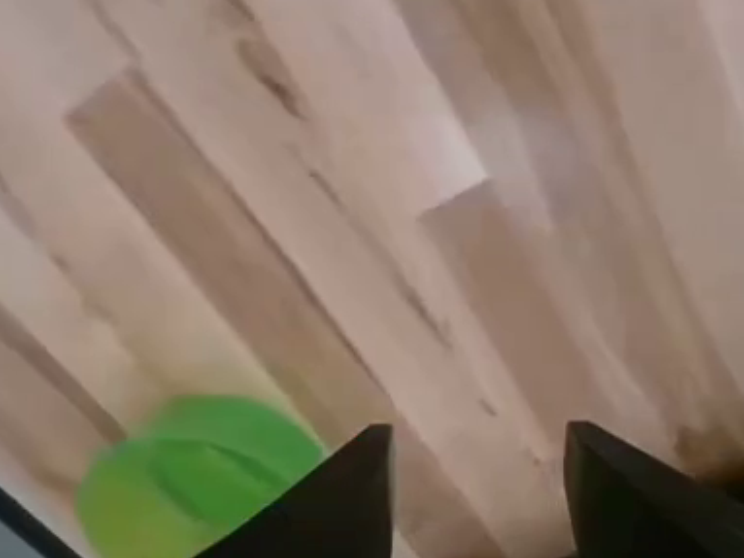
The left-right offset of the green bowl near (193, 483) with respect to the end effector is 14 cm left.
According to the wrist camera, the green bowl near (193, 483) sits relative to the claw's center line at 14 cm down.
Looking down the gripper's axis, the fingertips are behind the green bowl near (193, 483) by 19 cm.
